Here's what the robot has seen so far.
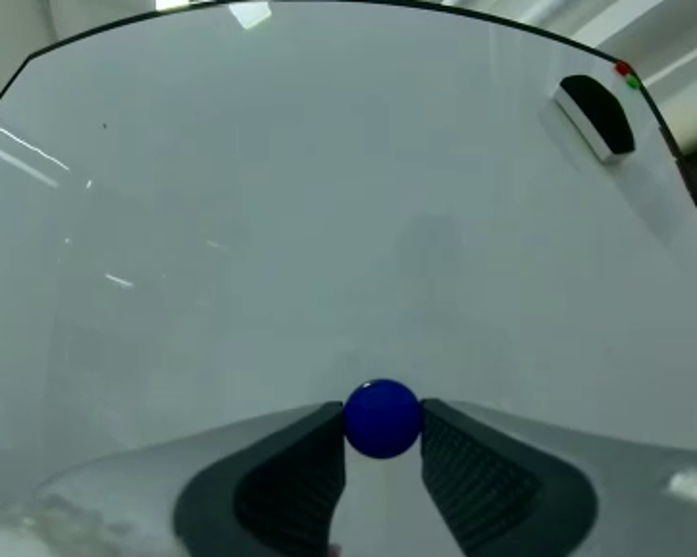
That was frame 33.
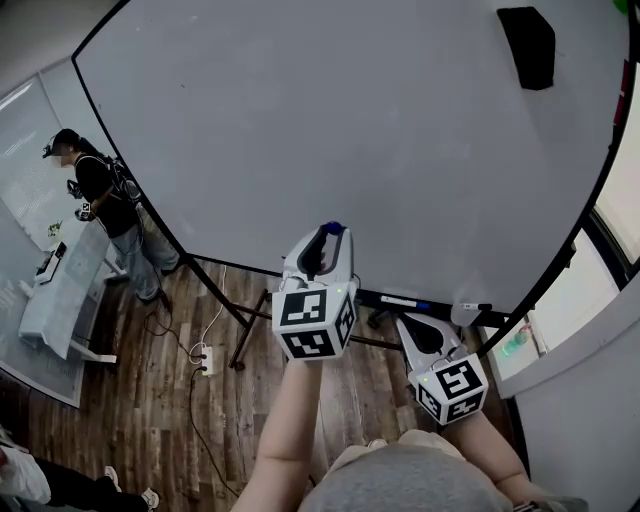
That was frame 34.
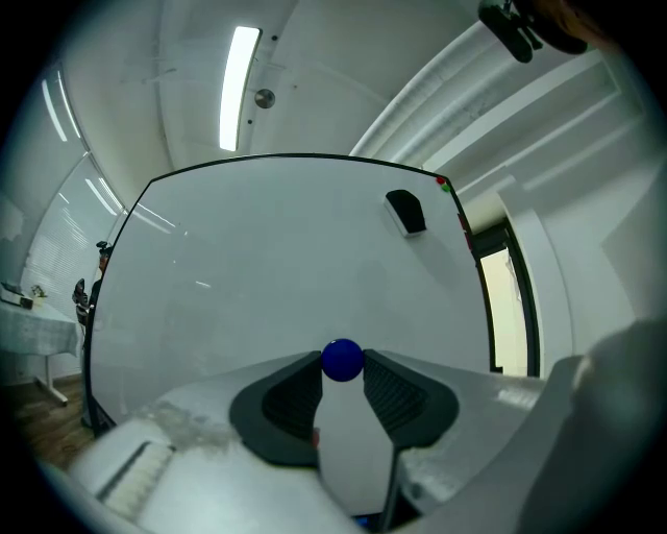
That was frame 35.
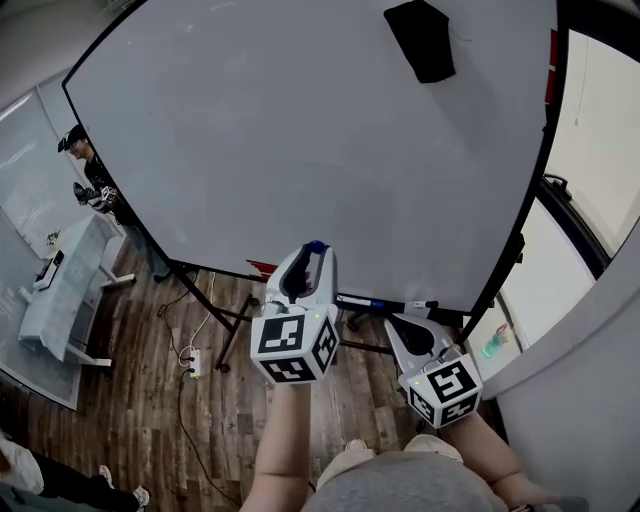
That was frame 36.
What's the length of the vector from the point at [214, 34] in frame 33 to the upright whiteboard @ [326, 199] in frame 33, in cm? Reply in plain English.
The point at [214, 34] in frame 33 and the upright whiteboard @ [326, 199] in frame 33 are 29.9 cm apart.

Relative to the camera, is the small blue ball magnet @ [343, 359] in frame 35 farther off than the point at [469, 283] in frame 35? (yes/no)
No.

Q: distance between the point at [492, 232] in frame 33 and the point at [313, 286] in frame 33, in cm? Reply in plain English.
Taking depth into account, the point at [492, 232] in frame 33 and the point at [313, 286] in frame 33 are 15.0 cm apart.

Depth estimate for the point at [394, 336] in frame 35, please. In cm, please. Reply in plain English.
Relative to the camera, the point at [394, 336] in frame 35 sits at a depth of 25.1 cm.

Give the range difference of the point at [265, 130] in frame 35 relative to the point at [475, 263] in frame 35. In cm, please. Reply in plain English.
The camera's distance to the point at [265, 130] in frame 35 is greater than its distance to the point at [475, 263] in frame 35 by 109.5 cm.

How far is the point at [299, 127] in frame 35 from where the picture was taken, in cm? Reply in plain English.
The range from the camera to the point at [299, 127] in frame 35 is 138.0 cm.

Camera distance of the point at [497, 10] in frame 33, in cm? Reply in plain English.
From the lens, the point at [497, 10] in frame 33 is about 47.7 cm away.

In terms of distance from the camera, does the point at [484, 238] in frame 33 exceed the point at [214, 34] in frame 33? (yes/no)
No.

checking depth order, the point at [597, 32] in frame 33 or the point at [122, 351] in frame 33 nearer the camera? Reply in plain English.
Comparing the point at [597, 32] in frame 33 with the point at [122, 351] in frame 33, the nearer to the camera is the point at [122, 351] in frame 33.

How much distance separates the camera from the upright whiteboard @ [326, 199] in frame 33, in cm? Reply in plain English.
The upright whiteboard @ [326, 199] in frame 33 appears at a camera distance of 22.4 cm.

